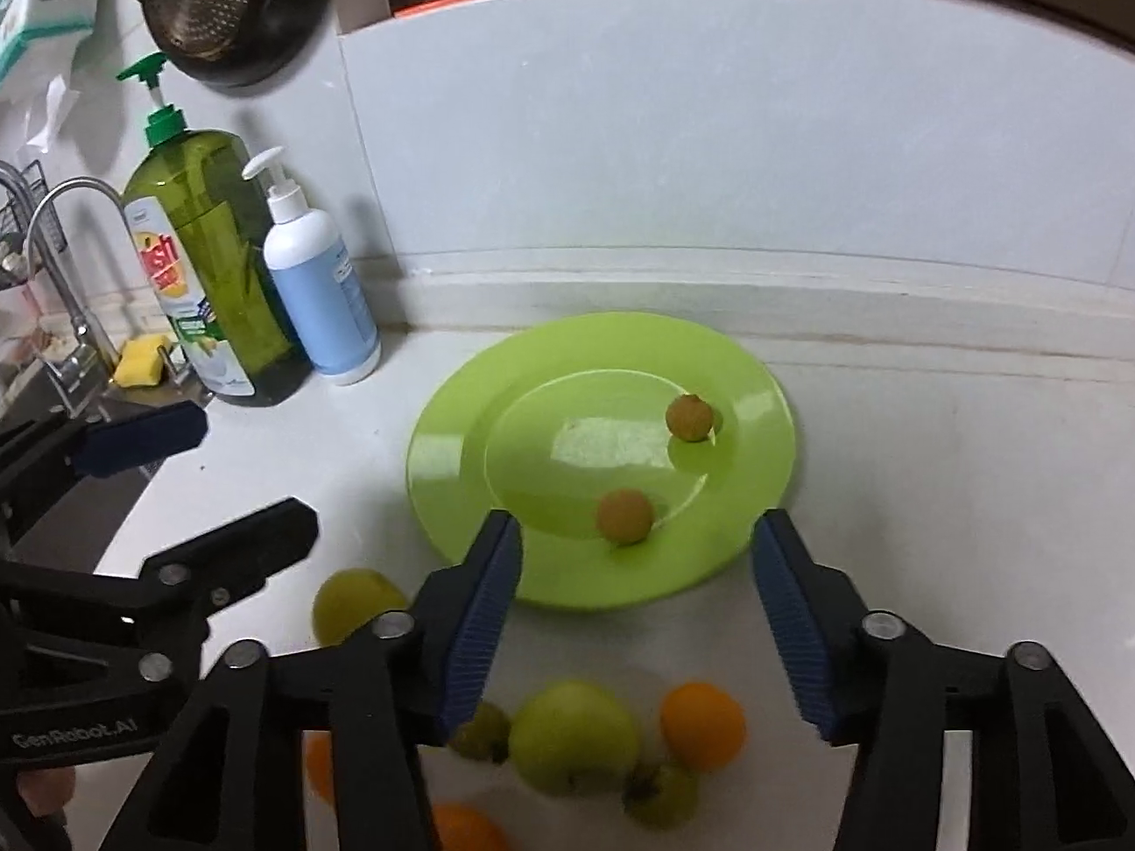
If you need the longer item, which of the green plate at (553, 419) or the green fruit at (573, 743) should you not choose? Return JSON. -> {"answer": "the green fruit"}
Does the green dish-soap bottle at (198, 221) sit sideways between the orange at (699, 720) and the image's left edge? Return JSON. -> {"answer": "yes"}
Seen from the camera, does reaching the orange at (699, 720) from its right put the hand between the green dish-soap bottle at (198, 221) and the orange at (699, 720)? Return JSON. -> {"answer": "no"}
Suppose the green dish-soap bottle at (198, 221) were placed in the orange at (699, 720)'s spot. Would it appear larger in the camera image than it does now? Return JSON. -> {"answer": "yes"}
